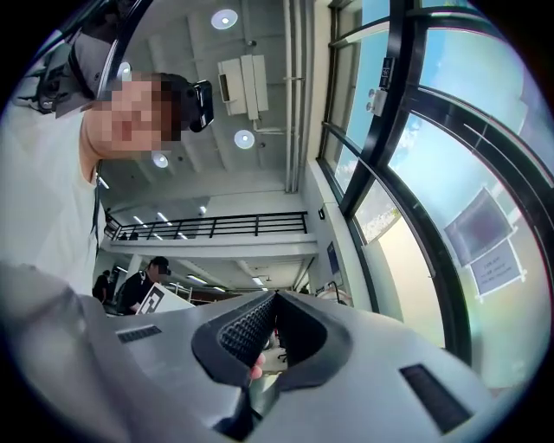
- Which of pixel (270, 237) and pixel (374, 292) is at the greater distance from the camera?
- pixel (270, 237)
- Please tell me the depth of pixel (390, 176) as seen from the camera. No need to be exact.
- 1.1 m
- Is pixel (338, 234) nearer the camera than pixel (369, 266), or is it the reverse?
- pixel (369, 266)
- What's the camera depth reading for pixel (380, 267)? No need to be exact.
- 1.4 m
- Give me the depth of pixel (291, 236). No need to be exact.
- 3.4 m
